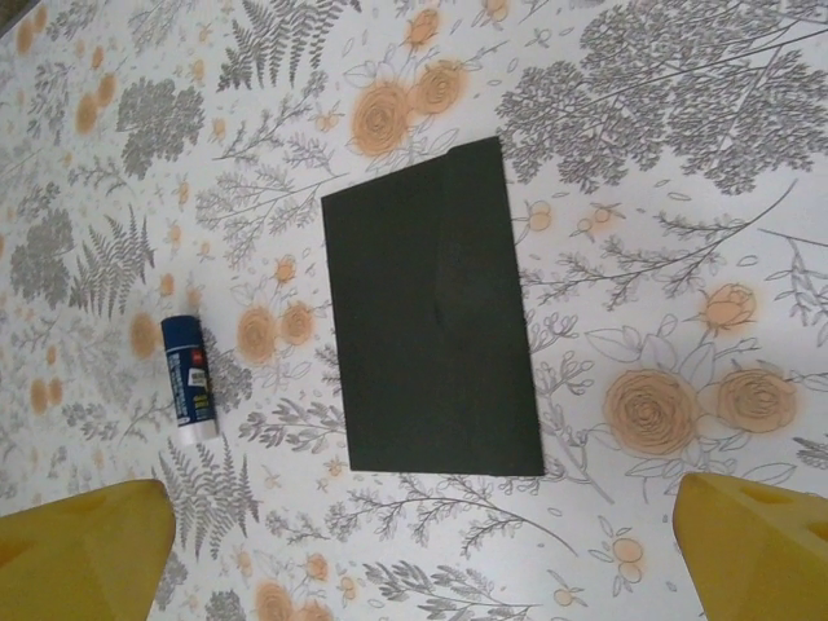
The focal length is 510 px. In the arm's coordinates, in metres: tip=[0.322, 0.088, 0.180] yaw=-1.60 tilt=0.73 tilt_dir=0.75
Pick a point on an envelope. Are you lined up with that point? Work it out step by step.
Envelope: pixel (432, 346)
Spot straight below the gripper: (613, 400)
Gap right in the picture ≈ -0.095 m
Gap up in the picture ≈ 0.026 m
Picture right, in the arm's axes = (cos(yaw), sin(yaw)) = (cos(-1.60), sin(-1.60)) = (-0.029, -1.000)
Picture up, in the arm's axes = (-sin(yaw), cos(yaw)) = (1.000, -0.029)
Move = gap right × picture right + gap up × picture up = -0.095 × (-0.029, -1.000) + 0.026 × (1.000, -0.029) = (0.029, 0.094) m
Target = tip + move = (0.322, 0.088) + (0.029, 0.094) = (0.351, 0.182) m
Distance to move = √(0.029² + 0.094²) = 0.098 m
Lined up (within 0.02 m)? 0.098 ≥ 0.02, so no
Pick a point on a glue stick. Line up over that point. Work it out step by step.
Glue stick: pixel (183, 330)
Spot straight below the gripper: (613, 400)
Gap right in the picture ≈ -0.305 m
Gap up in the picture ≈ 0.040 m
Picture right, in the arm's axes = (cos(yaw), sin(yaw)) = (cos(-1.60), sin(-1.60)) = (-0.029, -1.000)
Picture up, in the arm's axes = (-sin(yaw), cos(yaw)) = (1.000, -0.029)
Move = gap right × picture right + gap up × picture up = -0.305 × (-0.029, -1.000) + 0.040 × (1.000, -0.029) = (0.049, 0.304) m
Target = tip + move = (0.322, 0.088) + (0.049, 0.304) = (0.371, 0.392) m
Distance to move = √(0.049² + 0.304²) = 0.308 m
Lined up before the move (within 0.02 m)? 0.308 ≥ 0.02, so no
